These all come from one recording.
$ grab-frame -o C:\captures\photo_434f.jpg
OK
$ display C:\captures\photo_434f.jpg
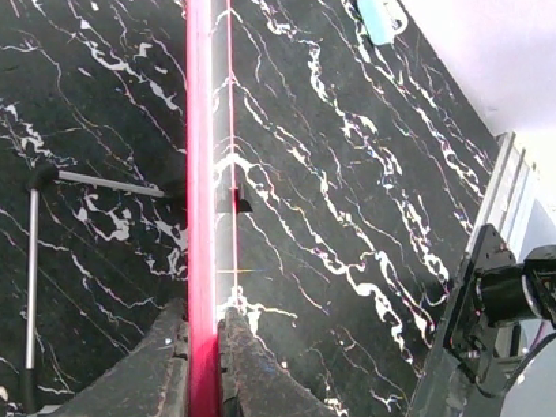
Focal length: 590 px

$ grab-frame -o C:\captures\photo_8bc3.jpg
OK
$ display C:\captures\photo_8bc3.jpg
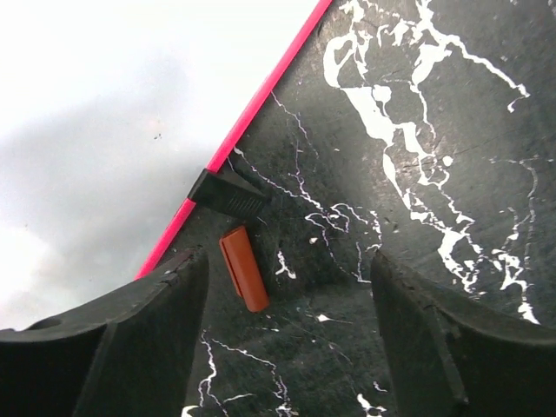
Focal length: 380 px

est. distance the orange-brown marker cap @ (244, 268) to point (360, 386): 96 millimetres
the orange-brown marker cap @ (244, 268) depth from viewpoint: 177 millimetres
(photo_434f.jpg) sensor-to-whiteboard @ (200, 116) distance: 139 millimetres
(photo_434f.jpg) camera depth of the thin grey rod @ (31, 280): 343 millimetres
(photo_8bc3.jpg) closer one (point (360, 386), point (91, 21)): Point (91, 21)
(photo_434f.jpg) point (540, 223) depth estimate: 869 millimetres
